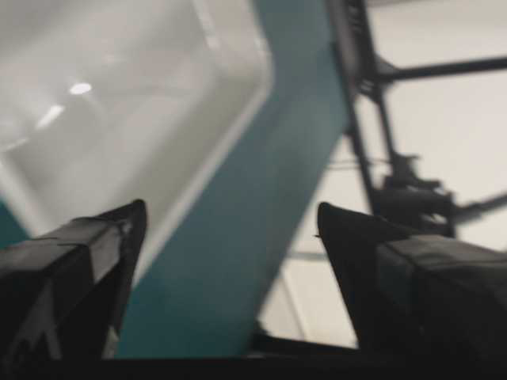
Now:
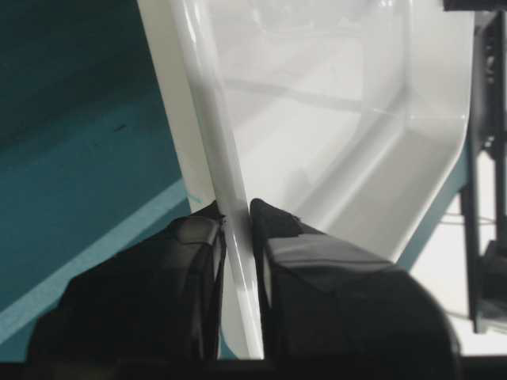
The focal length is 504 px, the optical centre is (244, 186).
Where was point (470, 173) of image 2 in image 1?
[352, 116]
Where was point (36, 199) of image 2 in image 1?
out of view
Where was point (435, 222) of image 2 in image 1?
[325, 162]
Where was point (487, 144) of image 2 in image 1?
[366, 88]
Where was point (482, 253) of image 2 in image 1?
[378, 187]
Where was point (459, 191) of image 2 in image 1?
[345, 134]
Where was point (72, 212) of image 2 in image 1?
out of view
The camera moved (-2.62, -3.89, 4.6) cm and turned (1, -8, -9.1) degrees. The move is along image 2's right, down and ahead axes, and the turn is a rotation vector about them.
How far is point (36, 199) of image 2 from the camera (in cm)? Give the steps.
Same point in image 1: out of view, so can't triangulate
Depth ≈ 19.9 cm
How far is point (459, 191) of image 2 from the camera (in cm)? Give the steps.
Same point in image 1: (345, 134)
Lens distortion: small
With the camera's turn undone = (345, 134) rotated by (-1, 8, 9.1) degrees = (427, 164)
Disparity in x = 427 - 459 = -32 px
Pixels from centre = 427 - 244 = 183 px
Depth = (focal length × move right - pixels from centre × move ahead) / disparity = (504 × (-2.62) - 183 × 4.6) / (-32) = (-1320.48 - 841.8) / (-32) = -2162.28 / (-32) = 67.6 cm
